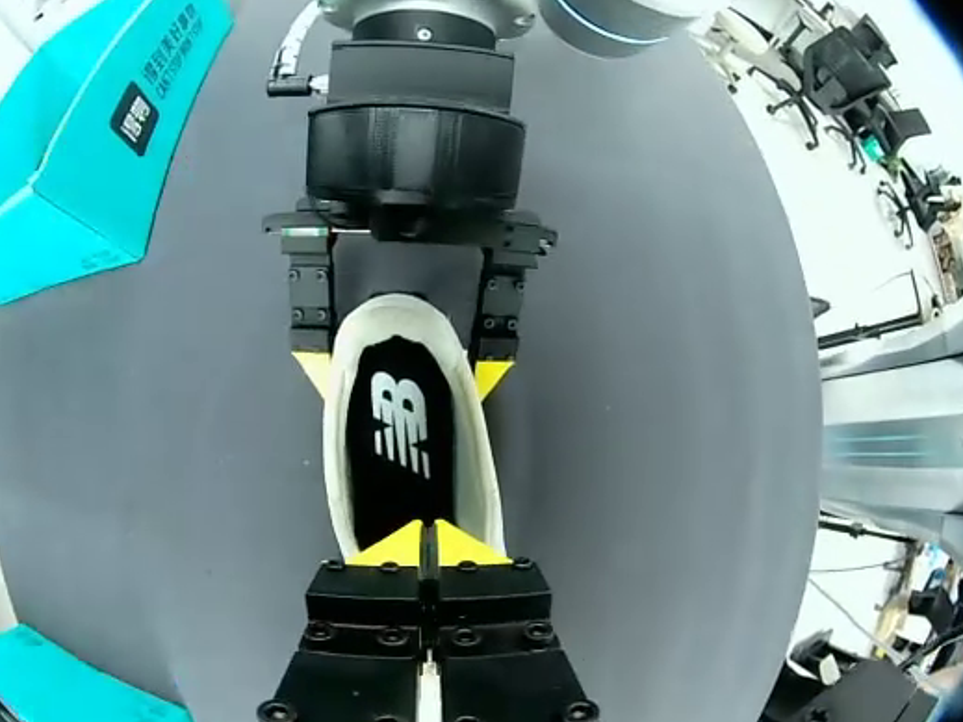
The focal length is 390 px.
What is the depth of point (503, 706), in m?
0.047
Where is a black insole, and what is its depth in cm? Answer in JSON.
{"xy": [399, 409], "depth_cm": 21.1}
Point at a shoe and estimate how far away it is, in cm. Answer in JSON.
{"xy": [407, 448], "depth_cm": 20.8}
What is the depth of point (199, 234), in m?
0.263
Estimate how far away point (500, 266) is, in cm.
17.4
